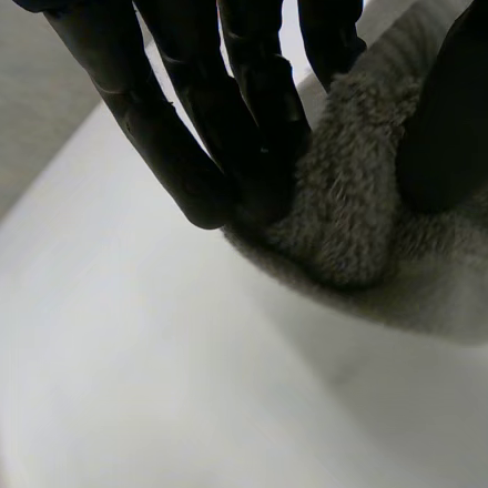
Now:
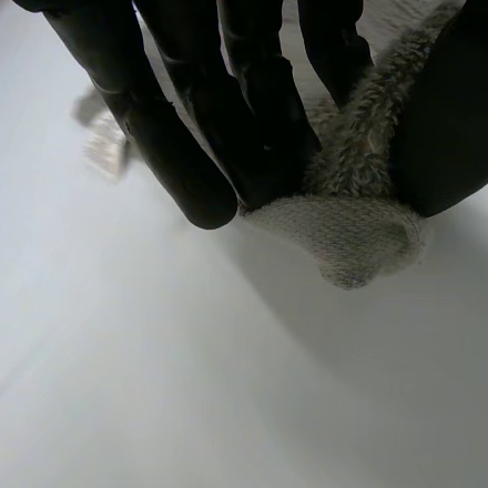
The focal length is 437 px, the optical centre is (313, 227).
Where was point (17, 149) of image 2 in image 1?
[134, 273]
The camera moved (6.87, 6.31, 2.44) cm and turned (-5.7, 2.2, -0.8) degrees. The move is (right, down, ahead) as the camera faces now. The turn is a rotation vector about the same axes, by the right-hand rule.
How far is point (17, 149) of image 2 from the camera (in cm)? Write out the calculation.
Match in image 1: (134, 273)
Lens distortion: small
Corrected for the turn = (134, 273) rotated by (5.7, -2.2, 0.8) degrees = (115, 227)
Disparity in x = 115 − 17 = 98 px
Pixels from centre = 115 − 313 = -198 px
Depth = (focal length × move right − pixels from centre × move ahead) / disparity = (437 × 6.87 − (-198) × 2.44) / 98 = (3002.19 − (-483.12)) / 98 = 3485.31 / 98 = 35.6 cm
